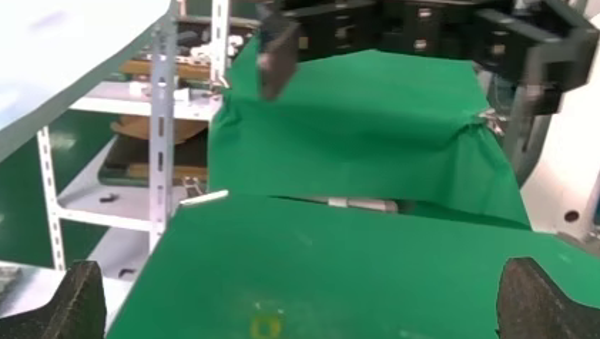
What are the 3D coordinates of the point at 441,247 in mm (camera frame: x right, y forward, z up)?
(187, 838, -105)

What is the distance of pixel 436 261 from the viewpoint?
808 millimetres

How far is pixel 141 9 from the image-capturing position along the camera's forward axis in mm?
686

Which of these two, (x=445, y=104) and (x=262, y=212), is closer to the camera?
(x=262, y=212)

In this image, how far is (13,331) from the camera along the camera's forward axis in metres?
0.12

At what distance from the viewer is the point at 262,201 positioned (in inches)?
35.26

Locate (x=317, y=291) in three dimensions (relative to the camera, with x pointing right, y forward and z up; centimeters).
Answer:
(1.9, 72.2, -14.4)

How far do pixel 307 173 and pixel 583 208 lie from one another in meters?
1.00

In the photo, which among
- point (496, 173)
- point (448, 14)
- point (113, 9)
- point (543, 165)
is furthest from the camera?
point (543, 165)

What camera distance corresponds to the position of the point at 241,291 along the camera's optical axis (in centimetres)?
70.6

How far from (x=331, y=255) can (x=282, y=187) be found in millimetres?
640

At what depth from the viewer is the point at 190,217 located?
2.745 ft

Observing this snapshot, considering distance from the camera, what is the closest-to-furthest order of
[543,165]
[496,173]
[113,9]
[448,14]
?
[448,14] < [113,9] < [496,173] < [543,165]

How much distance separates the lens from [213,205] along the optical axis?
86.9 cm

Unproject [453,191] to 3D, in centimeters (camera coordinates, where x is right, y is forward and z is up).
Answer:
(33.7, 140.1, -5.2)

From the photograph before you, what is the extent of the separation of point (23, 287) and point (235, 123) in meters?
0.66

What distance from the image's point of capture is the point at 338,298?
0.72 meters

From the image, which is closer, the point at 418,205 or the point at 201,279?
the point at 201,279

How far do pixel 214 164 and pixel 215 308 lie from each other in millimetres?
767

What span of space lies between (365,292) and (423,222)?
20.3 centimetres

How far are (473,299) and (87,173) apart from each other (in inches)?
56.64

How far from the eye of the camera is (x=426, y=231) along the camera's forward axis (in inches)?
34.45

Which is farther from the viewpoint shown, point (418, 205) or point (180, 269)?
point (418, 205)
